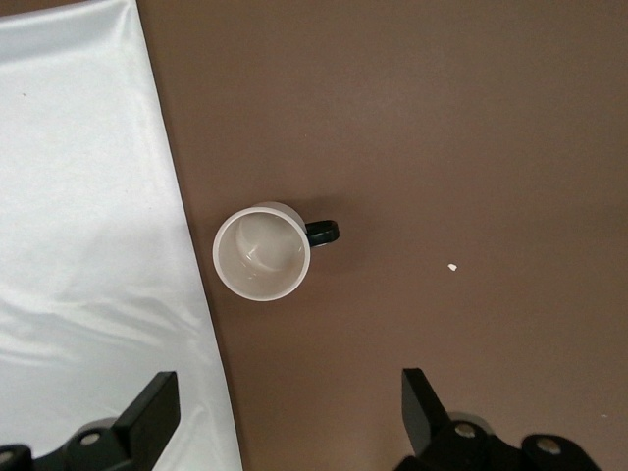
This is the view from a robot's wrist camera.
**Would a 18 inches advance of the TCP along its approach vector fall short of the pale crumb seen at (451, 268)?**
No.

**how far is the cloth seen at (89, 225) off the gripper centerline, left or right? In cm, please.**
25.7 centimetres to the left.

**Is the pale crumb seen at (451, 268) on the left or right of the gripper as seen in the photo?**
Right.

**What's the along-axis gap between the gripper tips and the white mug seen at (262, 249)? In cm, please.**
29.8 centimetres.

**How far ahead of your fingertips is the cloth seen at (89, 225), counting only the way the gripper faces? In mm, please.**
296 millimetres.

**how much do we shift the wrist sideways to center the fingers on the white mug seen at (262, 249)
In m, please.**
0.051 metres to the left.

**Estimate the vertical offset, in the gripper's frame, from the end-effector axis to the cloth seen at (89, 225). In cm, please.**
4.0 centimetres up.

